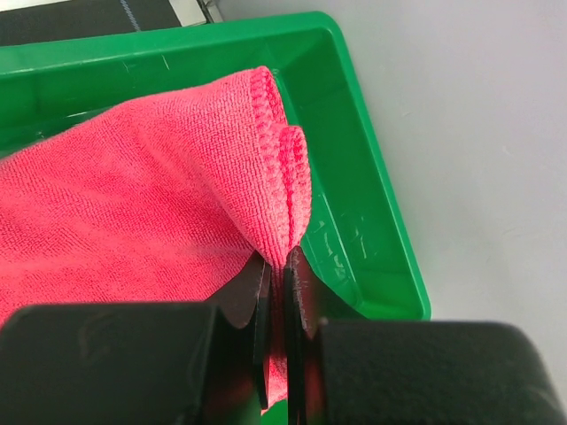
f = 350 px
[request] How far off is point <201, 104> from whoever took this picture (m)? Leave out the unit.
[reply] 0.123
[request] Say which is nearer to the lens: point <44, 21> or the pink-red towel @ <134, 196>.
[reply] pink-red towel @ <134, 196>
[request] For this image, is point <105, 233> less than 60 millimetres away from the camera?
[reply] nope
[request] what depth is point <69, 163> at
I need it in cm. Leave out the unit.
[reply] 13.9
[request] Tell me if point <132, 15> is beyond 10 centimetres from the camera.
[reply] yep
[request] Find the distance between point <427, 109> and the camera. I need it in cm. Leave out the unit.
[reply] 22.8
